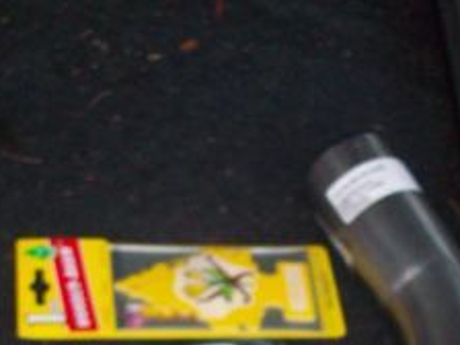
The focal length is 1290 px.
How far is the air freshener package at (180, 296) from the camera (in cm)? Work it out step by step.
Edges: (13, 288), (338, 288)
Actual size ≈ 19.4 cm
Apparent size = 338 - 13 = 325 px
Distance = focal length * actual size / apparent size = 1290 * 19.4 / 325 = 77.0 cm
